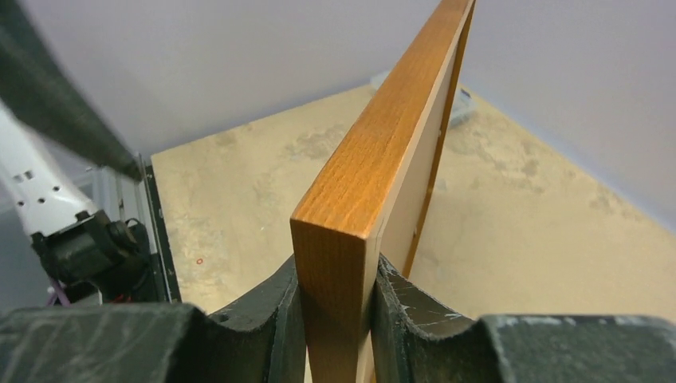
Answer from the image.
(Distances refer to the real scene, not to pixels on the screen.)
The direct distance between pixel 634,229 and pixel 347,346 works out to 0.624 metres.
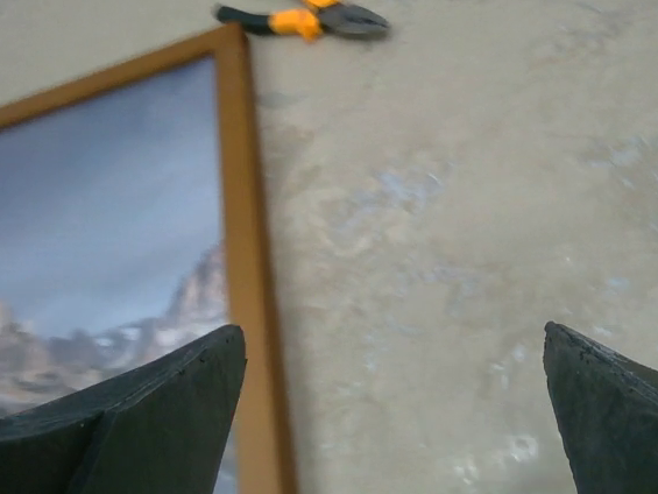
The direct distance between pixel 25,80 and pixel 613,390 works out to 0.509 metres.
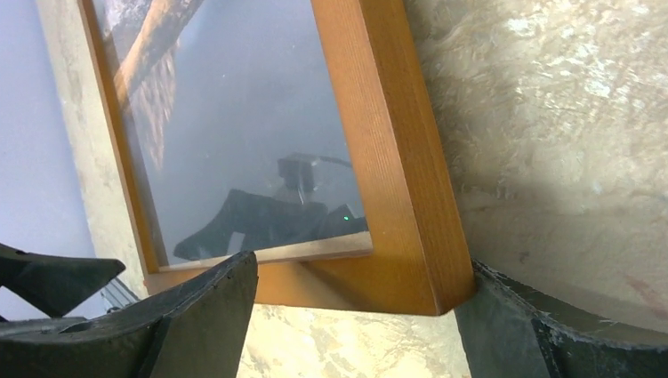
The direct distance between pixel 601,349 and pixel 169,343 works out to 0.077 metres.
